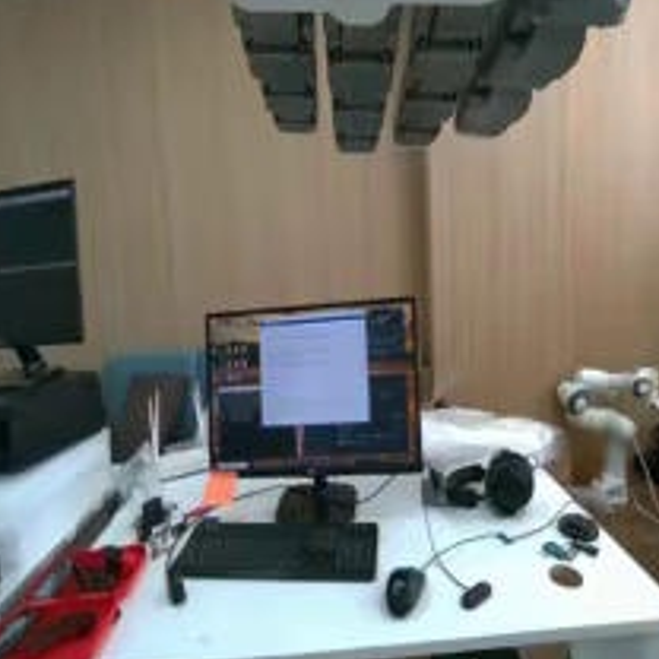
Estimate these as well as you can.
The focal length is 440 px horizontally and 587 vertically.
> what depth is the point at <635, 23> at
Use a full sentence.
The photo places the point at <635, 23> at a depth of 2.55 m.
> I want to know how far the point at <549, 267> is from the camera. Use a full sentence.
From the lens, the point at <549, 267> is about 2.61 m away.
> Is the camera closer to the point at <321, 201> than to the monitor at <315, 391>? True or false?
False.
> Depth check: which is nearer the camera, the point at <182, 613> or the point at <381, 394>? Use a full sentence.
Looking at the point at <182, 613> and the point at <381, 394>, the camera sits closer to the point at <182, 613>.
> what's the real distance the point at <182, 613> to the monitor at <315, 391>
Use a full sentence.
The direct distance between the point at <182, 613> and the monitor at <315, 391> works out to 0.46 m.
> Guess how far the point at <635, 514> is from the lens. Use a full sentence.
The range from the camera to the point at <635, 514> is 2.50 m.
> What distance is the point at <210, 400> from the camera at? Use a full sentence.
The point at <210, 400> lies at roughly 1.13 m from the camera.
